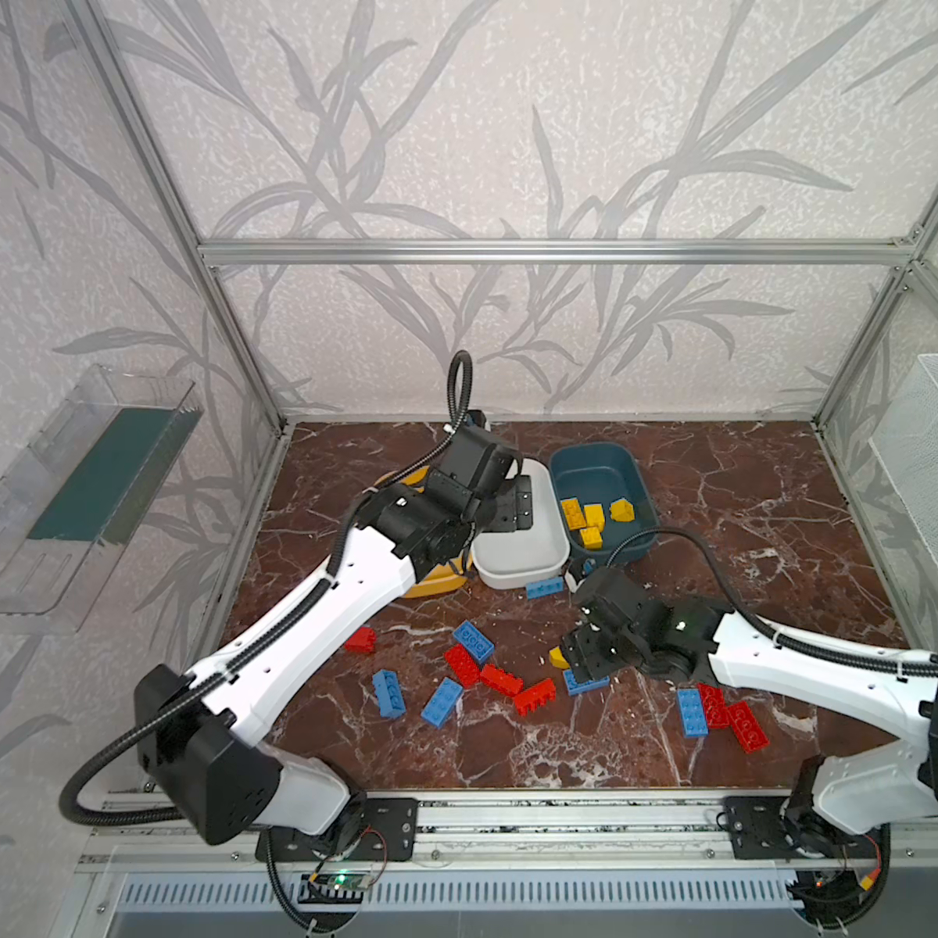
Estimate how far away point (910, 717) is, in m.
0.439
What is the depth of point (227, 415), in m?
1.100
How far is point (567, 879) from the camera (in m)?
0.718
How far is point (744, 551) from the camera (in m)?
1.032
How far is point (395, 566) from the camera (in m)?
0.490
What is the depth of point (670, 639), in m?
0.577
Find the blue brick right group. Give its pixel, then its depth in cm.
(692, 709), 83.9 cm
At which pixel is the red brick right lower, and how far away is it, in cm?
(750, 733), 81.3 cm
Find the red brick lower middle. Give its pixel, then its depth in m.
(534, 699), 0.839 m
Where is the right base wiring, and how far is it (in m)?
(843, 893), 0.717 m
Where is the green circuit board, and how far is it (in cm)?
(345, 886), 71.1 cm
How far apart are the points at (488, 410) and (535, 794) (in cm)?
74.8
